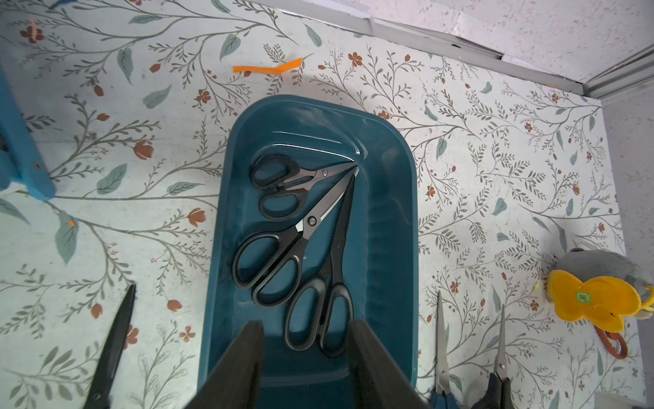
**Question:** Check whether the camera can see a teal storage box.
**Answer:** yes

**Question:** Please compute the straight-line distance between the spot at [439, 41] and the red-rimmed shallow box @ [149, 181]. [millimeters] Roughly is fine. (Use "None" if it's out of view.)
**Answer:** None

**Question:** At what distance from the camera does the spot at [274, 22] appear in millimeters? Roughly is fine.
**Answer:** 265

